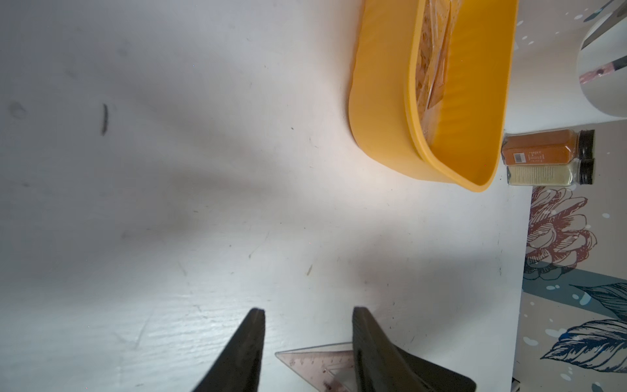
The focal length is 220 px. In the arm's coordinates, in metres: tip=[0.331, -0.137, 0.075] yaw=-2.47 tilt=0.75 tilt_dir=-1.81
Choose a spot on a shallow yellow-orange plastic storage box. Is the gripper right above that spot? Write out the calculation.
Shallow yellow-orange plastic storage box: at (462, 155)
Where the gripper would land: (253, 269)
Error right in the picture ≈ 0.217 m
Error up in the picture ≈ 0.080 m
Picture right, in the arm's axes = (cos(yaw), sin(yaw)) = (cos(-2.47), sin(-2.47)) = (-0.783, -0.622)
Picture up, in the arm's axes = (-sin(yaw), cos(yaw)) = (0.622, -0.783)
Move = error right · picture right + error up · picture up = 0.217 · (-0.783, -0.622) + 0.080 · (0.622, -0.783) = (-0.120, -0.198) m
Goal = tip + move = (0.331, -0.137) + (-0.120, -0.198) = (0.211, -0.335) m
Distance to move = √((-0.120)² + (-0.198)²) = 0.232 m
Lined up (within 0.02 m)? 0.232 ≥ 0.02, so no
